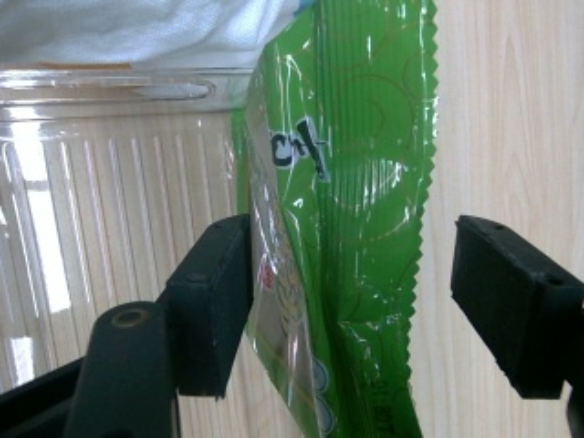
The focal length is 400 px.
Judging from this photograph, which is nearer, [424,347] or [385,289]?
[385,289]

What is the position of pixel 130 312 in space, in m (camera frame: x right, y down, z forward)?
(-0.026, 0.015, 0.065)

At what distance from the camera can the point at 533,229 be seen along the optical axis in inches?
10.11

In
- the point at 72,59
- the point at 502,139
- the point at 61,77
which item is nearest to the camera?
the point at 72,59

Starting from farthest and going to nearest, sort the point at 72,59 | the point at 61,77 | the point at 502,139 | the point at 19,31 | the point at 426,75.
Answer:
the point at 502,139
the point at 61,77
the point at 72,59
the point at 19,31
the point at 426,75

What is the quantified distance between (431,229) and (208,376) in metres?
0.199

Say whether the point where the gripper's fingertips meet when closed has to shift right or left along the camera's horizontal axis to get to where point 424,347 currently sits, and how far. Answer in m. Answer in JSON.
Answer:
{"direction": "right", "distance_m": 0.068}

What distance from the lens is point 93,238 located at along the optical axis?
20.0cm

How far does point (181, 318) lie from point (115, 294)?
15.5 centimetres

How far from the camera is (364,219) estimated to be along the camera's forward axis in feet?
0.199

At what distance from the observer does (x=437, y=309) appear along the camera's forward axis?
0.247 m

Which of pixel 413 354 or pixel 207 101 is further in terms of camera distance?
pixel 413 354

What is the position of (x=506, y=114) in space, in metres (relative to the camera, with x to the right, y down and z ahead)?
(0.137, -0.067, 0.243)

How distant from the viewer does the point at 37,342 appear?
19.9cm

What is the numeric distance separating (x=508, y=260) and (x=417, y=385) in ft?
0.664

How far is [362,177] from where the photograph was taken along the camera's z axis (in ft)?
0.198

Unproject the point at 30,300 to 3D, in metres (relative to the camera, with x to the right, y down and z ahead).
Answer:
(-0.124, 0.039, 0.197)

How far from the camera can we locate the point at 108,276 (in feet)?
0.665

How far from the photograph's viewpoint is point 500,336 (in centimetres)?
8.0

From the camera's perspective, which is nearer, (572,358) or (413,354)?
(572,358)

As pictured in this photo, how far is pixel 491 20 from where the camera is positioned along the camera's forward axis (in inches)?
9.19

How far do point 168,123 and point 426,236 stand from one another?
160 millimetres

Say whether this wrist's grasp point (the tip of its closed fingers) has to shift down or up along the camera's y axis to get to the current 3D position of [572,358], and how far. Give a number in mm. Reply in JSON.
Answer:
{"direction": "down", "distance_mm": 19}

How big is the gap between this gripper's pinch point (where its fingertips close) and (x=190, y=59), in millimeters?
79

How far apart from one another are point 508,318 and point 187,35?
0.115 m

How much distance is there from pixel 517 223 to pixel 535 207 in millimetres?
18

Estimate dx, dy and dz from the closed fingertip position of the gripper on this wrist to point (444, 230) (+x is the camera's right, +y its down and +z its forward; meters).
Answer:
(0.079, 0.001, 0.130)
